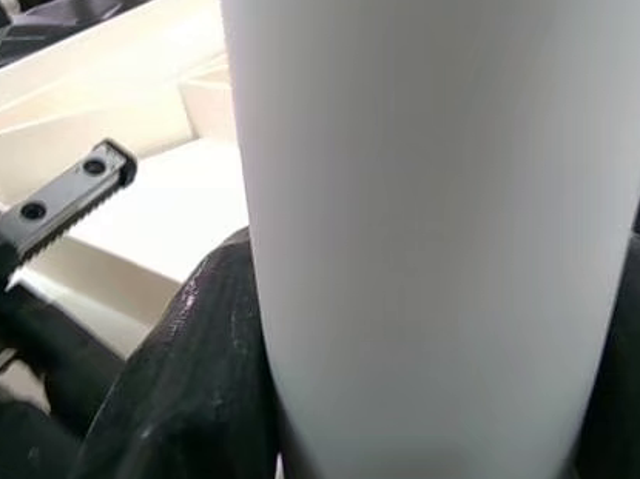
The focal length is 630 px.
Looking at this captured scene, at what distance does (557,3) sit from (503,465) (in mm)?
44

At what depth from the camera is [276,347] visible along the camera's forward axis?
0.06 metres

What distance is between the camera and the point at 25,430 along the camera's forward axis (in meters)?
0.15

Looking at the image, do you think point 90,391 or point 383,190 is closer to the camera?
point 383,190

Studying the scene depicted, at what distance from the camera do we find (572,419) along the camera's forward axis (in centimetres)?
6.3

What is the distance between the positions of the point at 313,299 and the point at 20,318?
125 mm

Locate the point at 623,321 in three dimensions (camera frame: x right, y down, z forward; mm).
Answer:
(30, 8, 61)

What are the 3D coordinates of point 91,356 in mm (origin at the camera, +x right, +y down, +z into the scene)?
(-57, 29, 162)

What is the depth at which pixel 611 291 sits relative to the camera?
59mm

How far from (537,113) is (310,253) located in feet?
0.08

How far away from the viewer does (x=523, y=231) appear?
52mm

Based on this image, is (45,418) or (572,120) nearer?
(572,120)

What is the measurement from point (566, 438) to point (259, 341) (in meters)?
0.03

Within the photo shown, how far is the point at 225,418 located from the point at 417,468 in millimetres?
20

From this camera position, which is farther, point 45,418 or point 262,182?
point 45,418

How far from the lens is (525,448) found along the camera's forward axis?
0.06 meters

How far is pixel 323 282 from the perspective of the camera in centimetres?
5.7

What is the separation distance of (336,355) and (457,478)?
1.8cm

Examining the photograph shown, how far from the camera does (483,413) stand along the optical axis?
0.191ft

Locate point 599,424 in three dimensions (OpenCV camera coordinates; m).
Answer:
(0.028, 0.019, 0.063)

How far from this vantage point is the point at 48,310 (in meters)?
0.16
